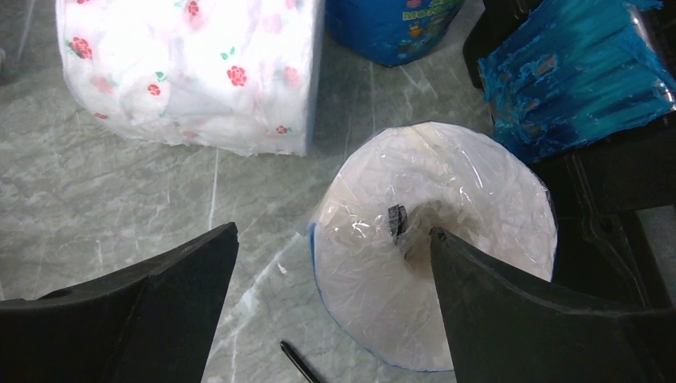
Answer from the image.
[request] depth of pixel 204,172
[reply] 24.9 cm.
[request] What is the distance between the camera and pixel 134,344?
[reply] 7.9 cm.
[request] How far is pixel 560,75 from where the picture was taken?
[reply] 15.5 cm.
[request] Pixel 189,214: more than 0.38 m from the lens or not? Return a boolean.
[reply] False
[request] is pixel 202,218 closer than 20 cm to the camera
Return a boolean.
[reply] False
